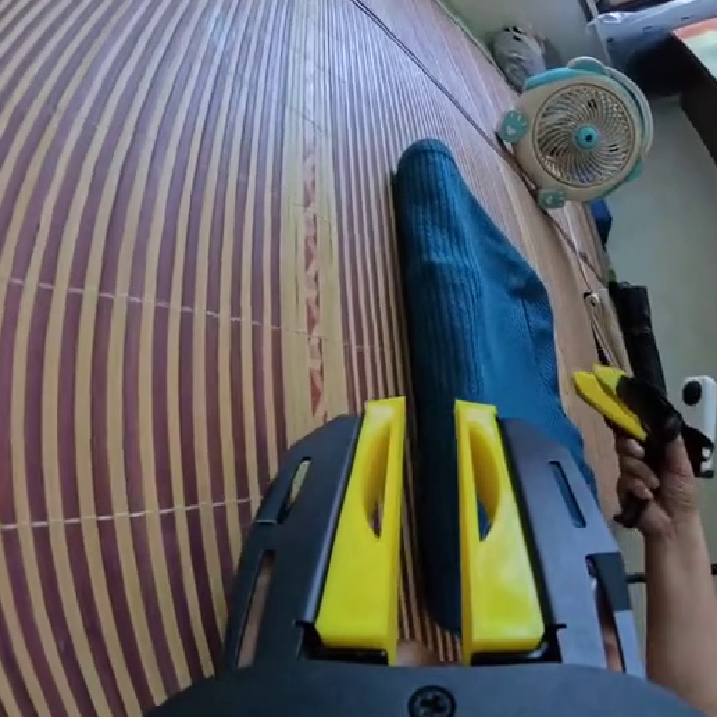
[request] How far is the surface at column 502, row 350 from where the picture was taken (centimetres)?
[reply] About 39.8 centimetres
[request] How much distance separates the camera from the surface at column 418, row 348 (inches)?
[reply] About 12.3 inches
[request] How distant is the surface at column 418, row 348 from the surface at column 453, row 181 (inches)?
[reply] About 7.1 inches
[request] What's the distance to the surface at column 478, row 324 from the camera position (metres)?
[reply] About 0.300 metres
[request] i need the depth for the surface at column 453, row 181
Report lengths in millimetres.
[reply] About 361 millimetres
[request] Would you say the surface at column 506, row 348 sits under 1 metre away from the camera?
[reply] Yes
